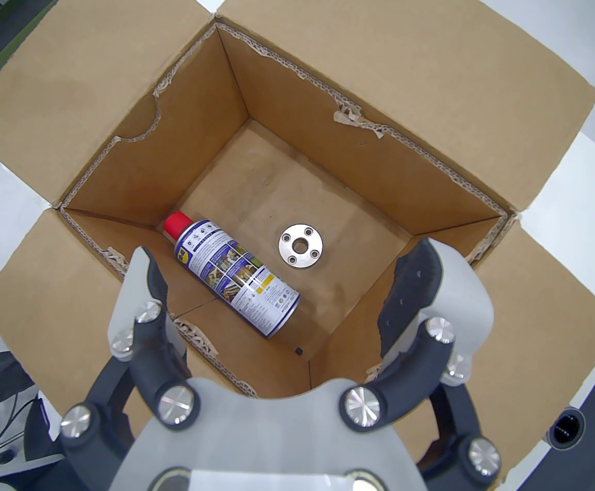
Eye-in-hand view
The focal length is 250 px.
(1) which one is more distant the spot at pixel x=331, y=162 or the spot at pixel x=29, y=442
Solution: The spot at pixel x=29, y=442.
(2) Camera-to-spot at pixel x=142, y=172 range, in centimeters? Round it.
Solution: 25 centimeters.
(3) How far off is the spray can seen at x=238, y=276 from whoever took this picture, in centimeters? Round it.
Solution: 27 centimeters.
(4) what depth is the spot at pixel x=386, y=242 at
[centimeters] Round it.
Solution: 34 centimeters.
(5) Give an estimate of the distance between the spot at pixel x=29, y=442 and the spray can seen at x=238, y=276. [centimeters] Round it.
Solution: 83 centimeters.
